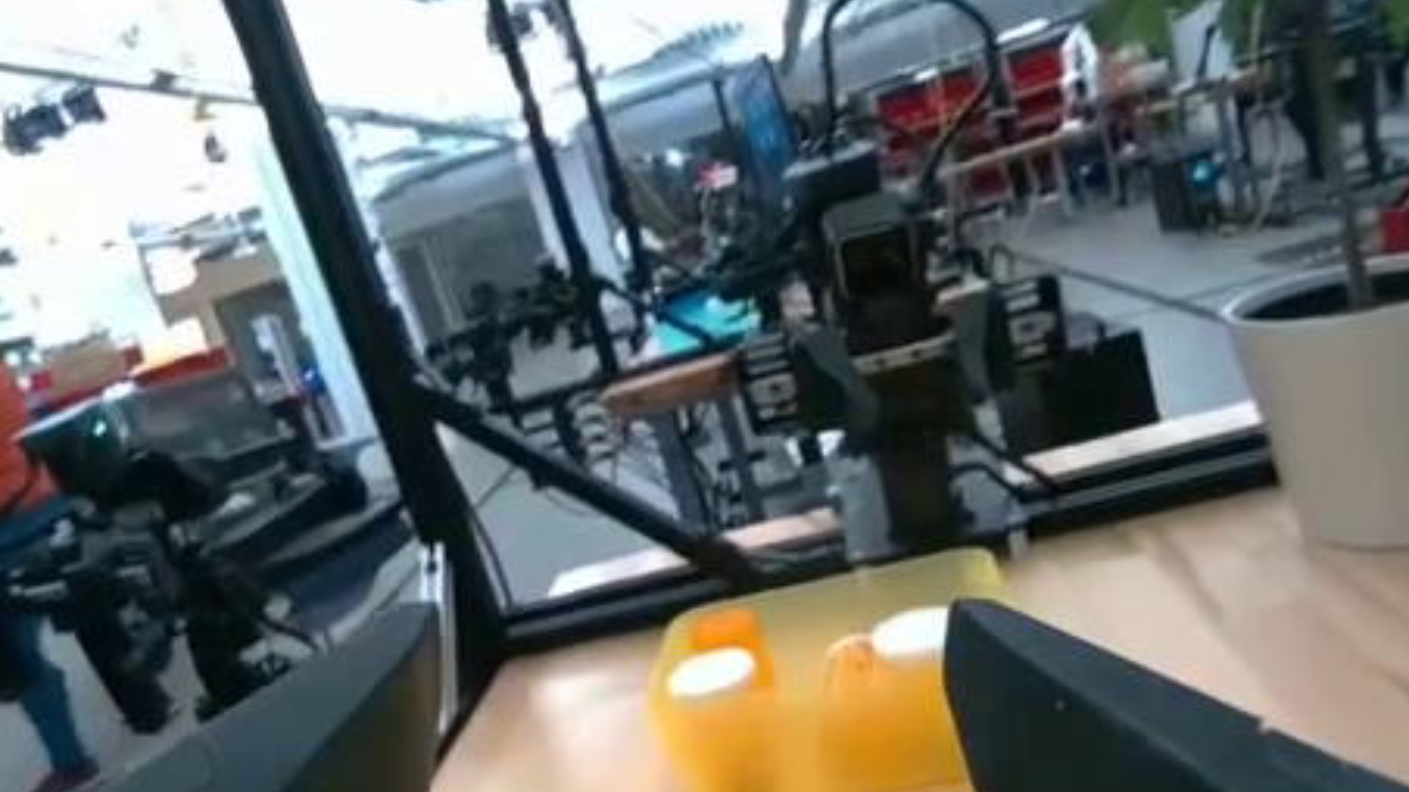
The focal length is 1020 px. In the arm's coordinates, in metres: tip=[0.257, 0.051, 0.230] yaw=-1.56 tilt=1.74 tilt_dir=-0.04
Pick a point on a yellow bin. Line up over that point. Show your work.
Yellow bin: at (805, 734)
Where the gripper would land: below the image
Offset right in the image ~ 0.021 m
Offset up in the image ~ 0.355 m
Image right, in the arm's axes = (cos(yaw), sin(yaw)) = (cos(-1.56), sin(-1.56)) = (0.011, -1.000)
Image up, in the arm's axes = (-sin(yaw), cos(yaw)) = (1.000, 0.011)
Move = offset right * image right + offset up * image up = 0.021 * (0.011, -1.000) + 0.355 * (1.000, 0.011) = (0.355, -0.017) m
Goal = tip + move = (0.257, 0.051) + (0.355, -0.017) = (0.612, 0.034) m
Distance to move = sqrt(0.355**2 + (-0.017)**2) = 0.355 m
Already lined up (within 0.02 m)? 0.355 >= 0.02, so no
